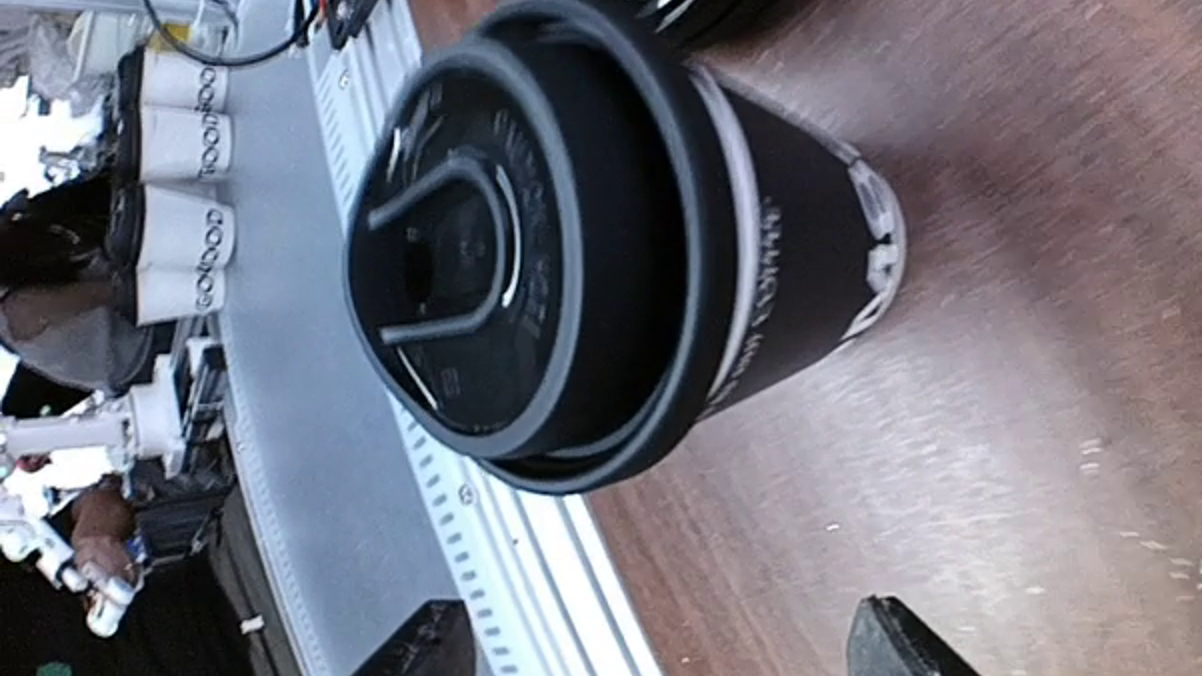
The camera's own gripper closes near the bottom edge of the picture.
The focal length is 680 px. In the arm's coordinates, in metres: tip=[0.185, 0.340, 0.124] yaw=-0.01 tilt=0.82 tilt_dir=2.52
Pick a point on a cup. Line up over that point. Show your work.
Cup: at (661, 245)
Spot straight below the gripper: (924, 473)
Gap right in the image ≈ 0.000 m
Gap up in the image ≈ 0.059 m
Image right, in the arm's axes = (cos(yaw), sin(yaw)) = (cos(-0.01), sin(-0.01)) = (1.000, -0.010)
Image up, in the arm's axes = (-sin(yaw), cos(yaw)) = (0.010, 1.000)
Move = gap right * image right + gap up * image up = 0.000 * (1.000, -0.010) + 0.059 * (0.010, 1.000) = (0.001, 0.059) m
Target = tip + move = (0.185, 0.340) + (0.001, 0.059) = (0.186, 0.399) m
Distance to move = sqrt(0.001^2 + 0.059^2) = 0.059 m
Lined up before moving (within 0.02 m)? 0.059 >= 0.02, so no
